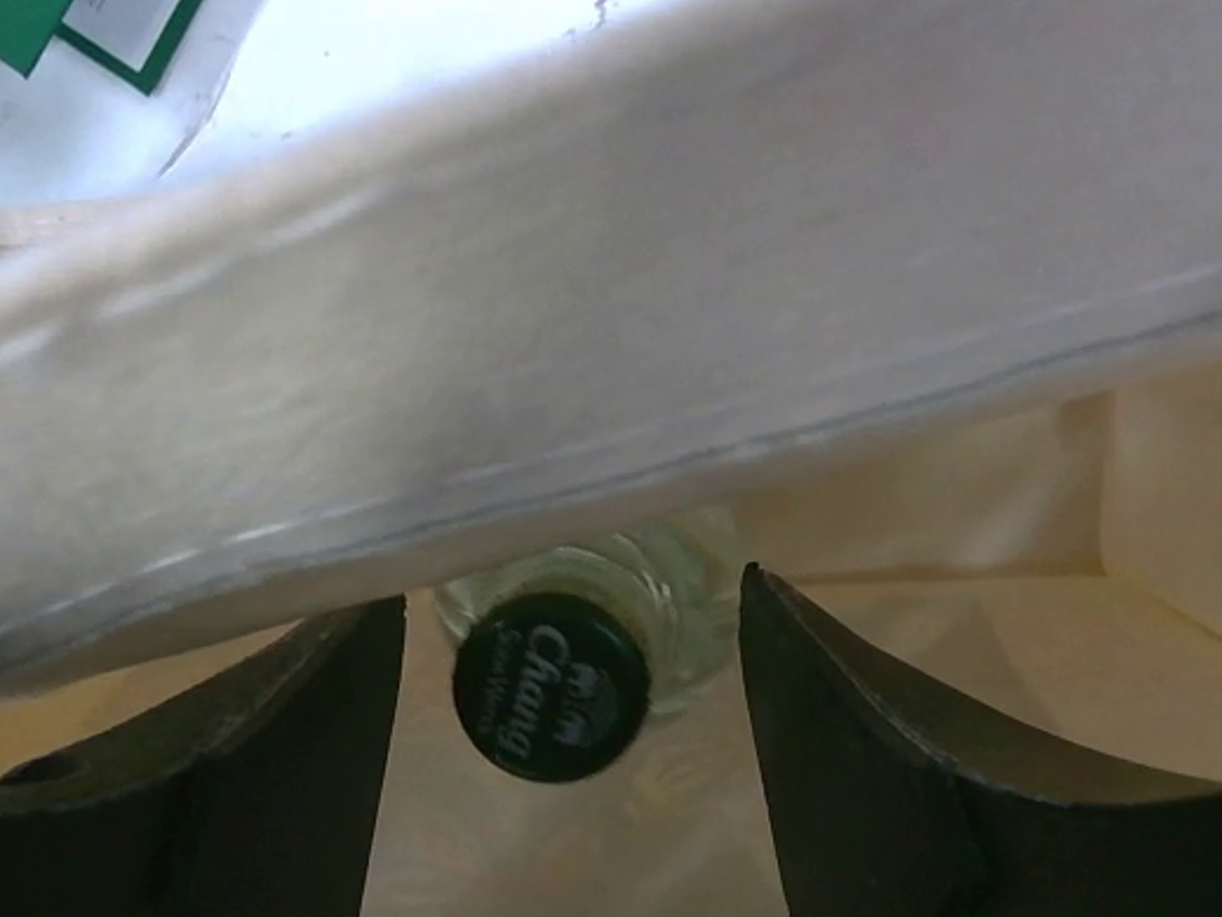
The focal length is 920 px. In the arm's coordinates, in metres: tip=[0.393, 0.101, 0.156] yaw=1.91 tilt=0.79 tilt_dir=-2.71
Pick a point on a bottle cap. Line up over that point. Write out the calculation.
Bottle cap: pixel (551, 673)
Spot straight below the gripper: (569, 593)
Offset right in the image: about 0.001 m
Offset up in the image: about -0.004 m
Image right, in the arm's axes = (cos(yaw), sin(yaw)) = (cos(1.91), sin(1.91)) = (-0.333, 0.943)
Image up, in the arm's axes = (-sin(yaw), cos(yaw)) = (-0.943, -0.333)
Move = offset right * image right + offset up * image up = 0.001 * (-0.333, 0.943) + (-0.004) * (-0.943, -0.333) = (0.003, 0.002) m
Target = tip + move = (0.393, 0.101) + (0.003, 0.002) = (0.396, 0.103) m
Length of the move = sqrt(0.003^2 + 0.002^2) = 0.004 m
Lined up already (within 0.02 m)? 0.004 < 0.02, so yes
